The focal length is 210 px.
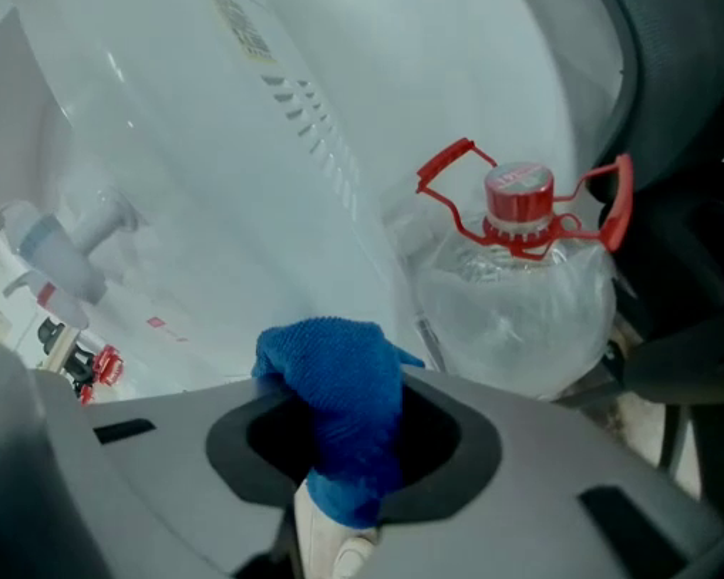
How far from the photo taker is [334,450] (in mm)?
70

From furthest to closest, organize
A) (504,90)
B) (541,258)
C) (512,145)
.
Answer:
1. (512,145)
2. (504,90)
3. (541,258)

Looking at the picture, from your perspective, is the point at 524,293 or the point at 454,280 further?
the point at 454,280

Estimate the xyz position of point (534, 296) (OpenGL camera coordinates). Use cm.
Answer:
(14.6, -1.0, -15.8)

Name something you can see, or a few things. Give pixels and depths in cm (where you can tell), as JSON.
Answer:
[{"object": "bunched blue cloth", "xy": [334, 384], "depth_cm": 7.4}, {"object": "pale tap", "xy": [67, 238]}, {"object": "white water dispenser", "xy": [325, 71]}, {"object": "clear water bottle", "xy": [519, 299]}]

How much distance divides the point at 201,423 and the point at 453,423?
0.079 meters

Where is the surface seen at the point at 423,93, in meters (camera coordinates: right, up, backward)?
(0.082, 0.245, -0.202)

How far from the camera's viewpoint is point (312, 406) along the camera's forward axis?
0.246 feet

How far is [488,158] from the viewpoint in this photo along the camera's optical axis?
0.839 ft

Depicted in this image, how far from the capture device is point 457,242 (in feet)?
0.755

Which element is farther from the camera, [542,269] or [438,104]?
[438,104]

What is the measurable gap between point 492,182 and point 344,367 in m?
0.182

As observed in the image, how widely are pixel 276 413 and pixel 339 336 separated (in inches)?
1.39

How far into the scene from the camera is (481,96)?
198mm

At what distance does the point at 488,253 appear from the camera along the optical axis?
19.0 centimetres

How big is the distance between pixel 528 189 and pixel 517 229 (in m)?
0.036

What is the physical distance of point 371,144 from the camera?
25.2cm

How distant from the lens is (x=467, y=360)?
0.238m
